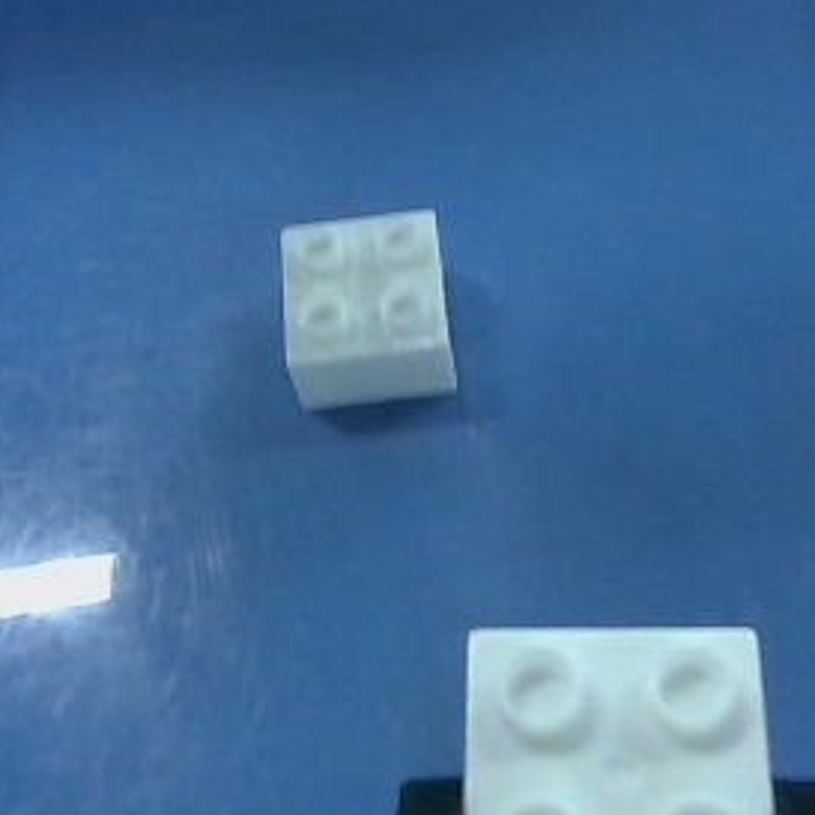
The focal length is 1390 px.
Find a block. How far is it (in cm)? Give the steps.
Location: (619, 813)
Edges: (467, 797), (771, 797)
Size in the image = 771 - 467 = 304 px
Physical size ≈ 3.1 cm
Depth = focal length × physical size / size in the image = 1390 × 3.1 / 304 = 14.2 cm
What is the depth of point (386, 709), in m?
0.251
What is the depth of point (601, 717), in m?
0.148
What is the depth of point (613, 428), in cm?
27.7
